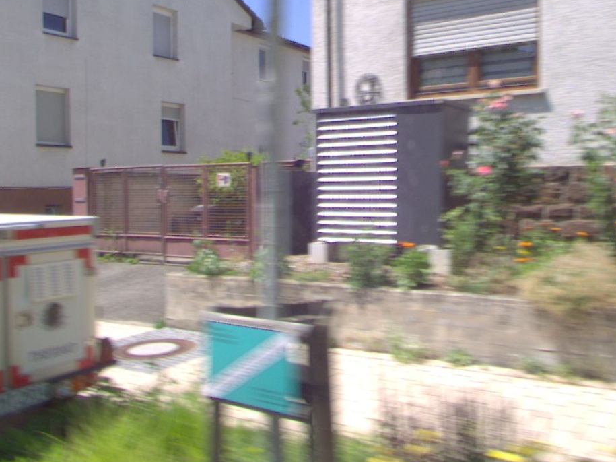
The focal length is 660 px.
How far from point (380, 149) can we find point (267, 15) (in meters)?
4.46

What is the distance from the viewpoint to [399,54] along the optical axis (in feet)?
28.2

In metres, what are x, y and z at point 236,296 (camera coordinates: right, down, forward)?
(-0.70, 0.62, 6.71)

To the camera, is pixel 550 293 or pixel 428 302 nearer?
pixel 550 293

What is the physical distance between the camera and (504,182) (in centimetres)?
560

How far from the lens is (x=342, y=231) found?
5821mm

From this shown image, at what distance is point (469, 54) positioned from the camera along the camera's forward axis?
816 centimetres

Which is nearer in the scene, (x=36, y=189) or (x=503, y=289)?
(x=503, y=289)

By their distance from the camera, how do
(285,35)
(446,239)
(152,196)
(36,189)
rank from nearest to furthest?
(285,35)
(446,239)
(152,196)
(36,189)

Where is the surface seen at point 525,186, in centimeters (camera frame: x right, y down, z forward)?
(189, -37, 559)

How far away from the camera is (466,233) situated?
5423 millimetres

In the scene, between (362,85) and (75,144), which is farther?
(75,144)

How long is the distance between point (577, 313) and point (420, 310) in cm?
130

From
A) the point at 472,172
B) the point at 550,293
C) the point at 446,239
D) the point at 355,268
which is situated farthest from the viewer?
the point at 472,172

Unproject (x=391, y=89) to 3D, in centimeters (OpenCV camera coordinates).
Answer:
(113, -182, 873)

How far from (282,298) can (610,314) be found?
9.73 ft

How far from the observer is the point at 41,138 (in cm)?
1727

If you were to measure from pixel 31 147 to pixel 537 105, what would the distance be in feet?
43.4

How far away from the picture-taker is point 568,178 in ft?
24.2

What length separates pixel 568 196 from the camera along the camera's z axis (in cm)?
739

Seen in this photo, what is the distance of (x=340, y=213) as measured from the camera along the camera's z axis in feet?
23.3

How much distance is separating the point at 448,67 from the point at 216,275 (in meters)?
4.02

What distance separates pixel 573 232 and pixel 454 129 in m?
2.01
